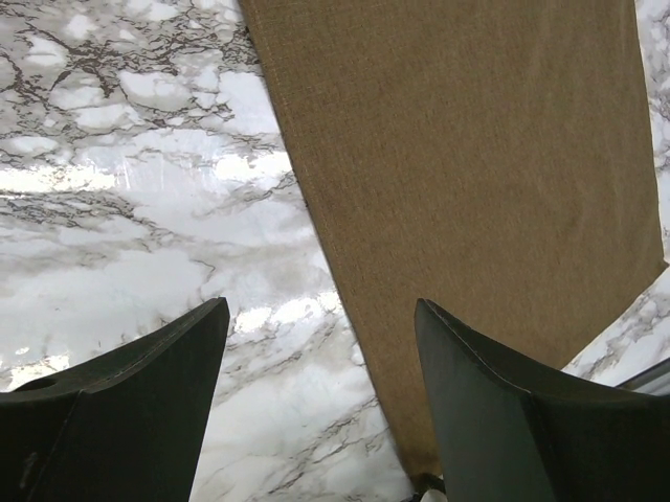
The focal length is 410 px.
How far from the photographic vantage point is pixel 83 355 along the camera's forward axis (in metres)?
0.247

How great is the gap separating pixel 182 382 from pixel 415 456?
1.112ft

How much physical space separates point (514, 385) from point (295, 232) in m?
0.243

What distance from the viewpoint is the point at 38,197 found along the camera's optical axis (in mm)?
229

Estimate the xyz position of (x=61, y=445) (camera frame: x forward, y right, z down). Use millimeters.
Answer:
(61, -42, 29)

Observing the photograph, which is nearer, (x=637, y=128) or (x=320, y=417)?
(x=320, y=417)

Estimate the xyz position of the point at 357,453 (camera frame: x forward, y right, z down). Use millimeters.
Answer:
(354, 17, 172)

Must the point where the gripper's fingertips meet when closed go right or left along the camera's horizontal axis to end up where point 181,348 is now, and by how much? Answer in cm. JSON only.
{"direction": "left", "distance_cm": 3.4}

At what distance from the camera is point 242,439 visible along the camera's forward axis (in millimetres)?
302

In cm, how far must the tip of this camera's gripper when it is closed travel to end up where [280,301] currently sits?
16.1

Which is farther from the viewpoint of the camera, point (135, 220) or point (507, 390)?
point (135, 220)

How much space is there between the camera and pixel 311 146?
30.3 centimetres

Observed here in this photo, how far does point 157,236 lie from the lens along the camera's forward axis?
260 millimetres

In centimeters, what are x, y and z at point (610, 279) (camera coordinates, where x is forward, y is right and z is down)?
(51.1, 34.4, 3.0)

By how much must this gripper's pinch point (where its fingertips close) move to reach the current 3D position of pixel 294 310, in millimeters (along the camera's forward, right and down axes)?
(162, -26, 22)

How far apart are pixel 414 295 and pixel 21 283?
282 millimetres

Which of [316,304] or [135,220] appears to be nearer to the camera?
[135,220]

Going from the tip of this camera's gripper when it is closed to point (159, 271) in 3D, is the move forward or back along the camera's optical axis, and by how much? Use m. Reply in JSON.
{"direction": "forward", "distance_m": 0.114}

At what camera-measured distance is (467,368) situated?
0.300 ft

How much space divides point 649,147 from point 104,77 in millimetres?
611

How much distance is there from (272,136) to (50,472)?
25.6 cm

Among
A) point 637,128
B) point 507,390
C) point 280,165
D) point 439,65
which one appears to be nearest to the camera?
point 507,390

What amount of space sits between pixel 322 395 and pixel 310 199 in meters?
0.158

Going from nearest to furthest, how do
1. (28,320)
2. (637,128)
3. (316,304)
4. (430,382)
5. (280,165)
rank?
(430,382), (28,320), (280,165), (316,304), (637,128)

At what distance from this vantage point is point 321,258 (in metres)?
0.318

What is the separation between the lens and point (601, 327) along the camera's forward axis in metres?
0.513

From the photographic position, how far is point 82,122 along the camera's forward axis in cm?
23.5
